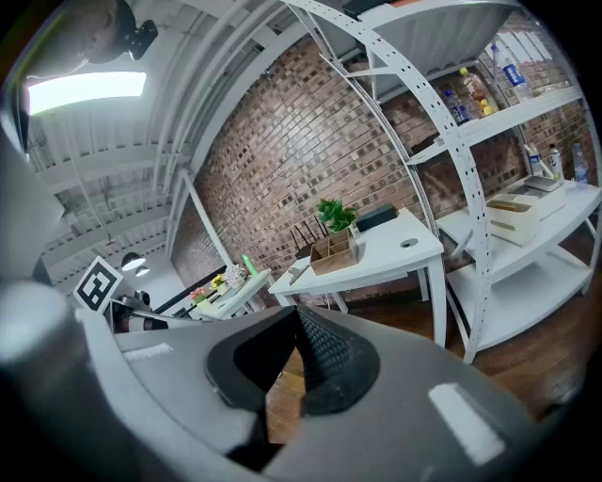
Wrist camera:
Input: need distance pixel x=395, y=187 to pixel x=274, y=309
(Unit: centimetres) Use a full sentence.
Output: As the crow flies, pixel x=395, y=187 to pixel x=274, y=309 is 98.3 cm.
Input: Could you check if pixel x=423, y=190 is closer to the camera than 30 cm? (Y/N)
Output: N.
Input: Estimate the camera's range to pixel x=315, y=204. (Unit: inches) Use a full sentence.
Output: The camera sees pixel x=315, y=204 at a depth of 42.3 in.
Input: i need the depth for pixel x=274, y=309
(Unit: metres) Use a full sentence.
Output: Pixel x=274, y=309 is at a depth of 0.100 m.
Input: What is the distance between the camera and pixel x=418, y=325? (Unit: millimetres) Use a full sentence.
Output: Pixel x=418, y=325 appears at a camera distance of 697 mm.
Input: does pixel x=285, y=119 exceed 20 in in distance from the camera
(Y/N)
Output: Y.
